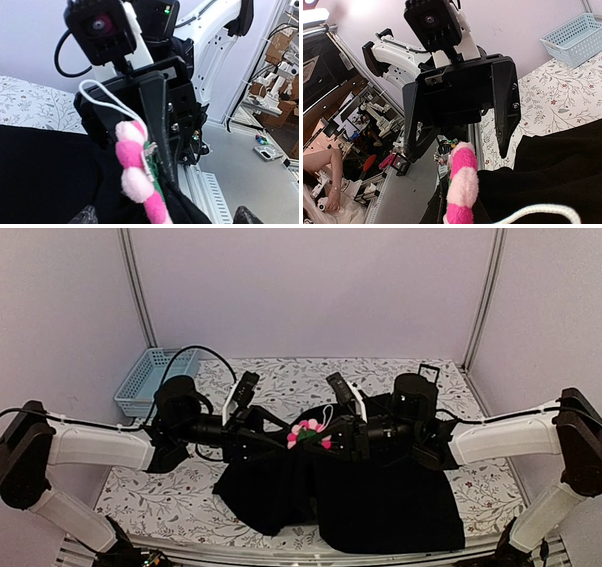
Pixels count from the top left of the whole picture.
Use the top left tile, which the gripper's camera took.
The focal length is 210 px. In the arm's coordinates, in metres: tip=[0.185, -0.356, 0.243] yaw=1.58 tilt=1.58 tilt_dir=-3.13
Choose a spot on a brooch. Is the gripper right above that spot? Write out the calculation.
Brooch: pixel (141, 178)
Spot straight below the gripper: (165, 218)
Offset right in the image ≈ -0.017 m
Offset up in the image ≈ 0.009 m
Image right, in the arm's axes = (cos(yaw), sin(yaw)) = (cos(1.58), sin(1.58)) = (-0.009, 1.000)
Image up, in the arm's axes = (-sin(yaw), cos(yaw)) = (-1.000, -0.009)
Move = offset right × image right + offset up × image up = -0.017 × (-0.009, 1.000) + 0.009 × (-1.000, -0.009) = (-0.009, -0.017) m
Goal = tip + move = (0.185, -0.356) + (-0.009, -0.017) = (0.176, -0.373) m
Length of the move = √((-0.009)² + (-0.017)²) = 0.019 m
Lined up (within 0.02 m)? 0.019 < 0.02, so yes
